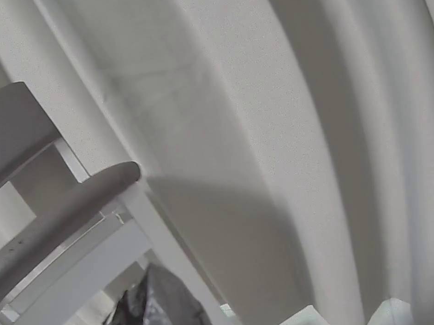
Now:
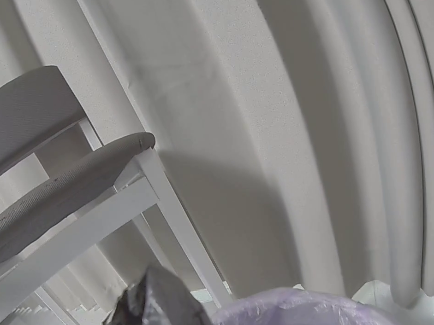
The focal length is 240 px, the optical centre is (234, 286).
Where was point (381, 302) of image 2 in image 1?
[399, 321]
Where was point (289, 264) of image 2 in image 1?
[301, 289]
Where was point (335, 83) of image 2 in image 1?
[351, 85]
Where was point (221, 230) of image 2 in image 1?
[225, 259]
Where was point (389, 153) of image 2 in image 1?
[418, 168]
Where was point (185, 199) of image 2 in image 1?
[181, 229]
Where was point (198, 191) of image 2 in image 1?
[196, 218]
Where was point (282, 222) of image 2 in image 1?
[293, 244]
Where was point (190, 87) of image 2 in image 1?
[177, 97]
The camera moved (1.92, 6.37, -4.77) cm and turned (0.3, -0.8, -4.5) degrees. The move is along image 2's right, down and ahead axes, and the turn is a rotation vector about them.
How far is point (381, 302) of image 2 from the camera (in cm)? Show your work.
Same point in image 1: (399, 321)
Lens distortion: too large to triangulate
Estimated depth ≈ 46.5 cm
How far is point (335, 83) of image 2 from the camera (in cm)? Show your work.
Same point in image 1: (351, 85)
Lens distortion: too large to triangulate
Estimated depth ≈ 27.4 cm
